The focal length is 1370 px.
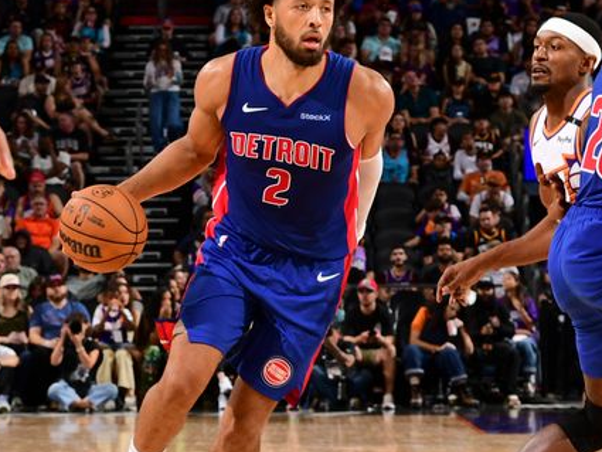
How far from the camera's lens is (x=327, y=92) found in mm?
4791

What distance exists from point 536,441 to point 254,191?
128 cm

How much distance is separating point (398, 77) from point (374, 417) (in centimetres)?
626

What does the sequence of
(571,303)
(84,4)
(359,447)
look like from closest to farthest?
(571,303), (359,447), (84,4)

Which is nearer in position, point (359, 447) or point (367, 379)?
point (359, 447)

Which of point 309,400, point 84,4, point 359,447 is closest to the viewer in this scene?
point 359,447

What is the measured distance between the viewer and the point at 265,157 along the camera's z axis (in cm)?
473

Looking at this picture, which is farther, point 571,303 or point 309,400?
point 309,400

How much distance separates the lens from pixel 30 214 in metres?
14.2

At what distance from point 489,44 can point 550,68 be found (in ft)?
40.7

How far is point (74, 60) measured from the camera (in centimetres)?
1717

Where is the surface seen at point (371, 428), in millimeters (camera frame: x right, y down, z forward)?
(535, 1532, 10357)

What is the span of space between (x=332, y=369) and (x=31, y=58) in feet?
22.3

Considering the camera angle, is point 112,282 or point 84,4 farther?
point 84,4

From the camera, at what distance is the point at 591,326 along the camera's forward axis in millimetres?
4412

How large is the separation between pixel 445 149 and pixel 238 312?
36.8ft

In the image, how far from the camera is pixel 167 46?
16.6 m

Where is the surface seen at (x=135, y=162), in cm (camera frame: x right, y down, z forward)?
(-204, -78, 1684)

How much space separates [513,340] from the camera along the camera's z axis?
12.7m

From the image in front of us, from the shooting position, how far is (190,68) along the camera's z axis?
1848 centimetres

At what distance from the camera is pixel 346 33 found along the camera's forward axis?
16548 millimetres

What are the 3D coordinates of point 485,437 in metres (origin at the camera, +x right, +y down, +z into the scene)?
(1.29, 1.48, 9.59)

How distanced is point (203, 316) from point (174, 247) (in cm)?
1107
